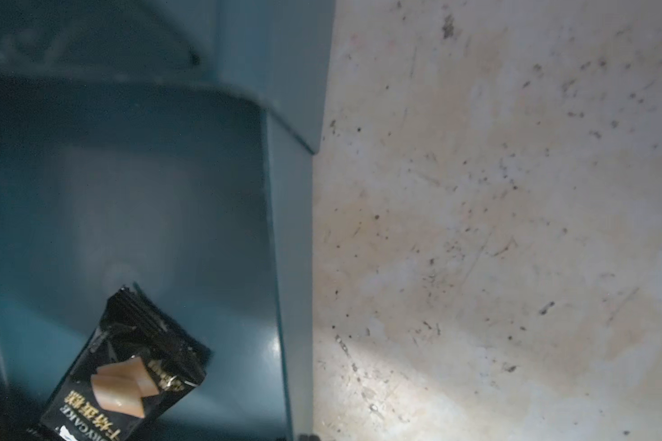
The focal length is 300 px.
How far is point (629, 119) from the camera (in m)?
0.089
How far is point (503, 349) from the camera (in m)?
0.112
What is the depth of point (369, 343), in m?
0.125
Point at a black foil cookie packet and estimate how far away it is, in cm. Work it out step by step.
Location: (136, 369)
Opposite edges: (78, 356), (167, 409)
Size in pixels = √((167 − 78)² + (409 − 356)²) = 104 px
Real size ≈ 4.5 cm
Depth = focal length × real size ÷ size in pixels = 300 × 4.5 ÷ 104 = 13.0 cm
